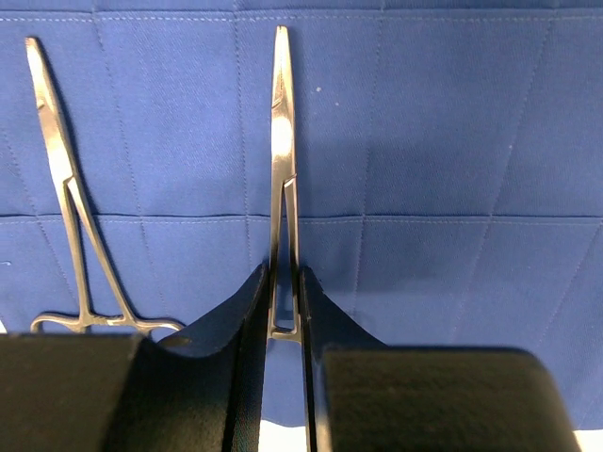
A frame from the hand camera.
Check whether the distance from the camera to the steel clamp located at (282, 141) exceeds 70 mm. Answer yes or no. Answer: yes
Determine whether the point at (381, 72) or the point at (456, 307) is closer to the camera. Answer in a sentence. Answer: Of the point at (456, 307) and the point at (381, 72), the one nearer the lens is the point at (381, 72).
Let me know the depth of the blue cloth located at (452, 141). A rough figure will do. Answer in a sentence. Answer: Seen from the camera, the blue cloth located at (452, 141) lies at a depth of 121 mm.
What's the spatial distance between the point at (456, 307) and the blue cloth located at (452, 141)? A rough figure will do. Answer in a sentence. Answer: Measured in 3D, the distance from the point at (456, 307) to the blue cloth located at (452, 141) is 76 mm.
